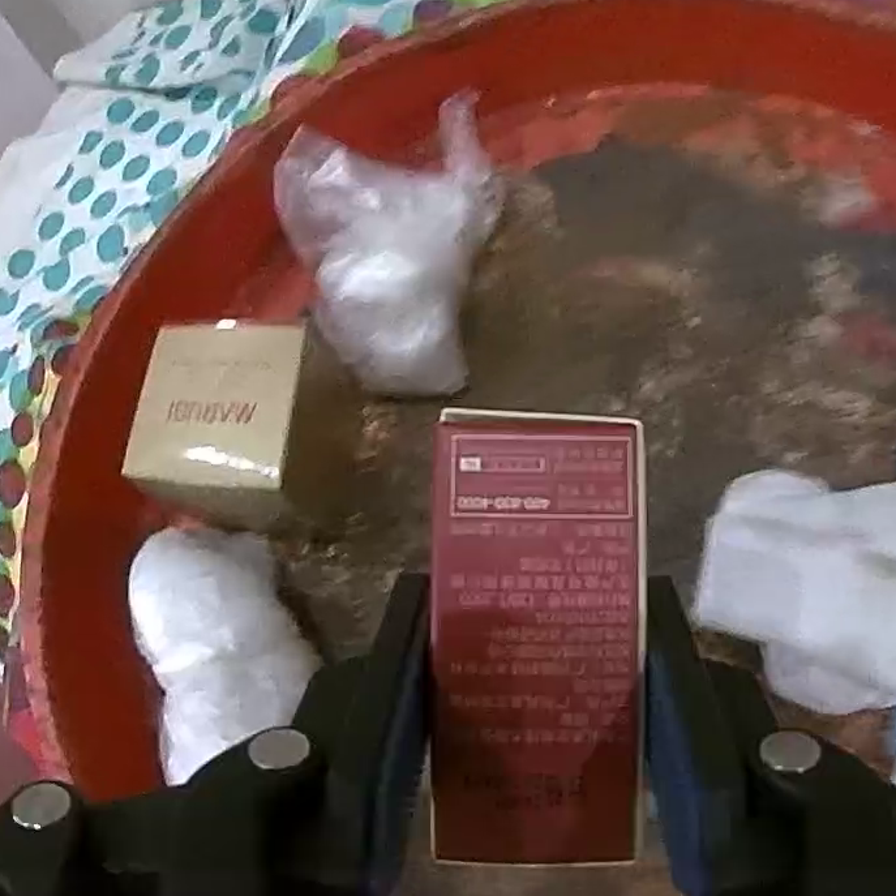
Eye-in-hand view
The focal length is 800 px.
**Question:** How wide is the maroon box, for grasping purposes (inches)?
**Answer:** 1.1 inches.

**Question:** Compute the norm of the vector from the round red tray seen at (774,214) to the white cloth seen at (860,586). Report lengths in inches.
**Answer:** 5.1 inches.

